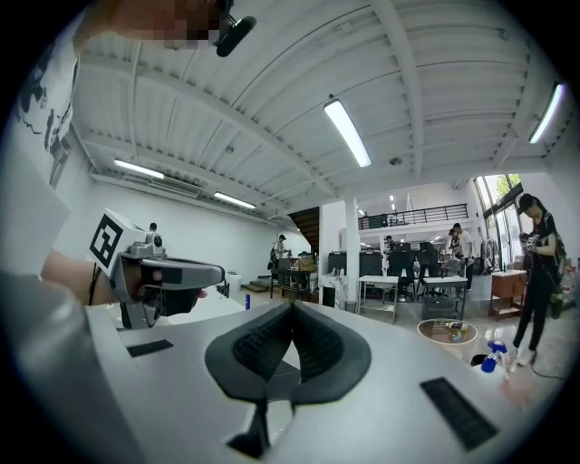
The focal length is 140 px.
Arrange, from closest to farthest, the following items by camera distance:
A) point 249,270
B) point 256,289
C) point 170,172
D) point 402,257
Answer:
point 402,257
point 170,172
point 256,289
point 249,270

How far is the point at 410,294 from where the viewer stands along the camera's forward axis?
8.114 feet

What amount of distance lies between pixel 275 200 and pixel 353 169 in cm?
249.1

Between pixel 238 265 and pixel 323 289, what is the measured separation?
3377mm

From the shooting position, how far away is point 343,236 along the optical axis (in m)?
4.534

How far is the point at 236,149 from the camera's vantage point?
7.253ft

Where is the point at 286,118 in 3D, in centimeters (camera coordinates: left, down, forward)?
(8.7, -164.5, 163.5)

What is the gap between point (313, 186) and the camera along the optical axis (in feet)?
11.424

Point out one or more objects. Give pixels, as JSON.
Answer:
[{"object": "bottle", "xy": [494, 356]}]

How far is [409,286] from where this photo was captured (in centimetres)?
271.7

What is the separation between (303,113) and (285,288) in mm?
4139

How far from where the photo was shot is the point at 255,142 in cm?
209.6

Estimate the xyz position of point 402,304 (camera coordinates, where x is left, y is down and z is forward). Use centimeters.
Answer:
(-230.2, 151.6, 222.1)

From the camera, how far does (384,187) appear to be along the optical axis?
2.788 m

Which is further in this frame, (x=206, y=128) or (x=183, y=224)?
(x=183, y=224)

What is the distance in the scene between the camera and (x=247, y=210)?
5015mm

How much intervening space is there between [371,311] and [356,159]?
3.162 meters

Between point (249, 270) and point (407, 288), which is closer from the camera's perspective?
point (407, 288)
